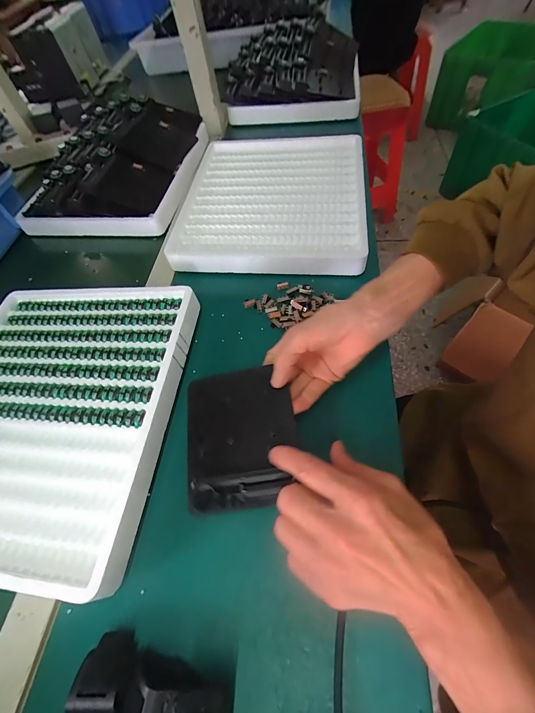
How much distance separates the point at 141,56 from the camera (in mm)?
955

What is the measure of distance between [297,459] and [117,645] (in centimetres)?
20.4

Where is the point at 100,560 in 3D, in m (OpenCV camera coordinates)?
(-0.134, 0.163, 0.239)

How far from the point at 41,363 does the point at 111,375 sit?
0.103m

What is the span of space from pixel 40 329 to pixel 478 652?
0.519 metres

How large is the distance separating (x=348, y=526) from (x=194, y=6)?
2.676 ft

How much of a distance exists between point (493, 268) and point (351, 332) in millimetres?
165

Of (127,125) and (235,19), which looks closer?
(127,125)

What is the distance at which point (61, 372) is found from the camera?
1.156 ft

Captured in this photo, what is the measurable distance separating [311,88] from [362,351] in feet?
2.264

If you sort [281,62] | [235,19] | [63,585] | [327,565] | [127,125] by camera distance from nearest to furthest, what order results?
1. [327,565]
2. [63,585]
3. [127,125]
4. [281,62]
5. [235,19]

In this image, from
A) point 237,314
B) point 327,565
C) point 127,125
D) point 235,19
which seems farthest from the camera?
point 235,19

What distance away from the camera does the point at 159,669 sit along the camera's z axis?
0.216 meters

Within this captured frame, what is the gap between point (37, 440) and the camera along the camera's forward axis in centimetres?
31.6

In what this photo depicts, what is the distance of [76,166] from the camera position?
1.794ft

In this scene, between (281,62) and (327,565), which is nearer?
(327,565)

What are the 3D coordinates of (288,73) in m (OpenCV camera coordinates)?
(0.047, -0.622, 0.657)

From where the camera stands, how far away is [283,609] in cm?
24.1

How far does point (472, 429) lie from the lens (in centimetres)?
28.2

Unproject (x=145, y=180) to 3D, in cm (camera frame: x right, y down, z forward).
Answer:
(-22.0, -31.7, 53.9)

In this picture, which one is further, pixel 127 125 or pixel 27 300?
pixel 127 125

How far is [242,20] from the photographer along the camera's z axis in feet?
2.884

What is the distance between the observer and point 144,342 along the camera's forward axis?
0.357 m
